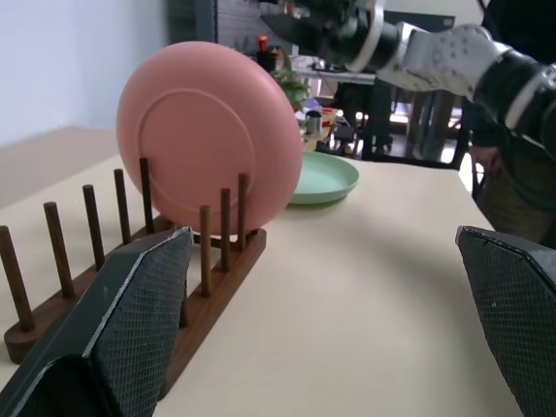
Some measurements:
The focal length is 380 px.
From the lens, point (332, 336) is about 29.7 cm away.
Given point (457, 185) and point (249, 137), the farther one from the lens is point (457, 185).
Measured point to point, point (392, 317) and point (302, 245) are 13.4 cm apart.
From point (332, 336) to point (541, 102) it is 26.4 cm.
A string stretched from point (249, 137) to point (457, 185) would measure 46.4 cm.
